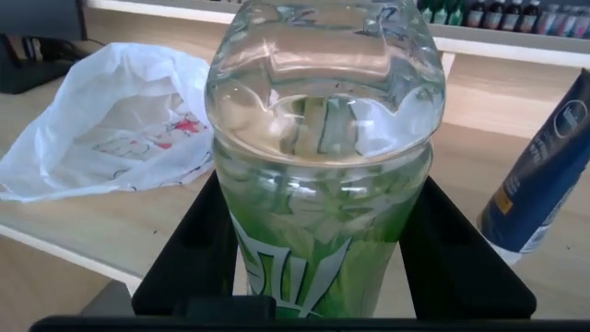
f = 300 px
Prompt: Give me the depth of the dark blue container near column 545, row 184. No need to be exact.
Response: ~26 cm

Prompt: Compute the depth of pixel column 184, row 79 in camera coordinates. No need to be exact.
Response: ~54 cm

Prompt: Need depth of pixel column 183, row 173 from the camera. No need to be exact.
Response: ~40 cm

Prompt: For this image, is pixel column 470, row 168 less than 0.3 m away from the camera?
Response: no

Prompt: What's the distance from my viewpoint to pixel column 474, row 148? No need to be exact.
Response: ~53 cm

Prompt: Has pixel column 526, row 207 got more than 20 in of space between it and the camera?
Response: no

